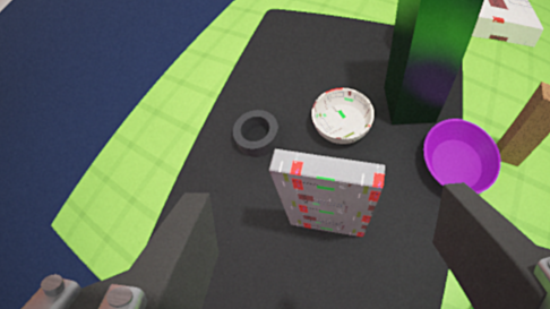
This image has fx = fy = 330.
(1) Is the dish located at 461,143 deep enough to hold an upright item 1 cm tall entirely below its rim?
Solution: Yes
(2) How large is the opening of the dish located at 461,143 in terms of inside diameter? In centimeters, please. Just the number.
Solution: 8
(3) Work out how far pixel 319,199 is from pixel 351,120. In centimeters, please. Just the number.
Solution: 15
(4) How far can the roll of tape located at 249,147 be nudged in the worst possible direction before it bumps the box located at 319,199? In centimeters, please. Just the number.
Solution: 7
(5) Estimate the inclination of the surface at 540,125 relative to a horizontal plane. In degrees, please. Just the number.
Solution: 90
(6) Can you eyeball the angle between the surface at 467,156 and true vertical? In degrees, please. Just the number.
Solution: 90
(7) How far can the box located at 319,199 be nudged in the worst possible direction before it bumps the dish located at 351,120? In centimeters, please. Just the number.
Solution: 7
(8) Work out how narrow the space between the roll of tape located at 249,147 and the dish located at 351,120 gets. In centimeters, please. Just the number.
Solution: 4
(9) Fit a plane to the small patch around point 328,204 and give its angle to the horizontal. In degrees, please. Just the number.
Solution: 90
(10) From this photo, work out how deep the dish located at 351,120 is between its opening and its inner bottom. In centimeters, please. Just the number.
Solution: 2
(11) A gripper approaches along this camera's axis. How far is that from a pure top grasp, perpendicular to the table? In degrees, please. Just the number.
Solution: 30
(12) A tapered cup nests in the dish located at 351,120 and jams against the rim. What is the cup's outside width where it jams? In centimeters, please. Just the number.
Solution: 6
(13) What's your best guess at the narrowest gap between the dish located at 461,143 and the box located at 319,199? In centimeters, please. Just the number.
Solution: 8
